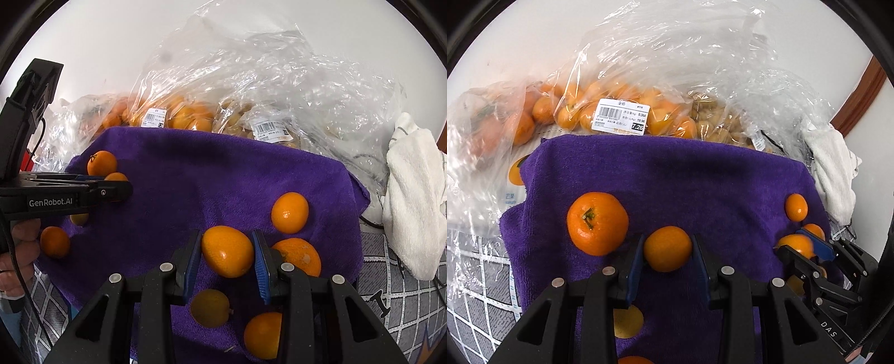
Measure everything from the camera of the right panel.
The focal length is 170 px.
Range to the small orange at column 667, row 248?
10.5 cm
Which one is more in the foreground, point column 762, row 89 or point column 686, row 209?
point column 686, row 209
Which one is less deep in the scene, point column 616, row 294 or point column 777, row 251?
point column 616, row 294
